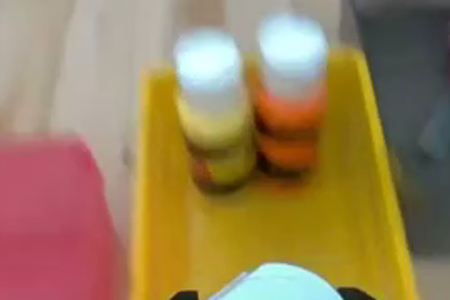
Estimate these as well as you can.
Input: Which of the yellow slotted tray near (322, 224) and the yellow bottle near (214, 100) is at the front, depth-wise?
Output: the yellow bottle
Input: Is the orange bottle near (292, 42) small enough across to fit a 0.08 meters opening? Yes or no?
Output: yes
